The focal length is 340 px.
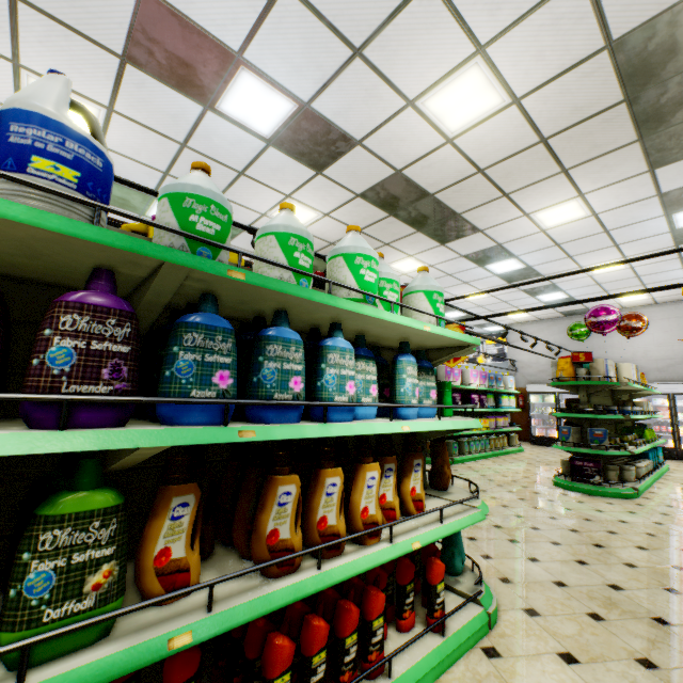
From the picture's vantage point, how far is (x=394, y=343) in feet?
8.26

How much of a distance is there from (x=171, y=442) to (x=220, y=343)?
39 centimetres

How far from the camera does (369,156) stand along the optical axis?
5.03 meters

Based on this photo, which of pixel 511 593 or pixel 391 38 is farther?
pixel 391 38

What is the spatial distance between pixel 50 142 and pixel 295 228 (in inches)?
37.0

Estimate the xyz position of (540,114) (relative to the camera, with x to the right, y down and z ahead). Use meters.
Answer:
(2.46, -2.80, 4.22)

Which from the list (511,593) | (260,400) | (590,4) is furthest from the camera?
(590,4)

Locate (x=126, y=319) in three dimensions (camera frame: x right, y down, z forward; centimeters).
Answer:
(-69, -7, 109)

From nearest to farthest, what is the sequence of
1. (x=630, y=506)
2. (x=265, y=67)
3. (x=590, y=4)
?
(x=590, y=4) → (x=265, y=67) → (x=630, y=506)

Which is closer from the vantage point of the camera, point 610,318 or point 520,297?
point 610,318

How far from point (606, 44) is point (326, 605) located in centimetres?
530

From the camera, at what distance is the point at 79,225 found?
97cm

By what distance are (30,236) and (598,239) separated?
9.17 meters

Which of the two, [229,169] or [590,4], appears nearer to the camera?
[590,4]

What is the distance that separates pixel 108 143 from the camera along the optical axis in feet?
16.2

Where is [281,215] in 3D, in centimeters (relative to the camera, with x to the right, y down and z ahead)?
(-32, -66, 179)

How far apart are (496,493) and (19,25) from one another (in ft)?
27.6

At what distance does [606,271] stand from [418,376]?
30.8ft

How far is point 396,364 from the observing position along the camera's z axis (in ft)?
7.02

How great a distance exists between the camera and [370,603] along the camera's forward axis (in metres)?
1.68

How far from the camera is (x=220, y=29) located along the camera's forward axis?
132 inches

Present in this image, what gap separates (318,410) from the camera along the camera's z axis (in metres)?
1.60

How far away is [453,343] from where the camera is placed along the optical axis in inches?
96.0
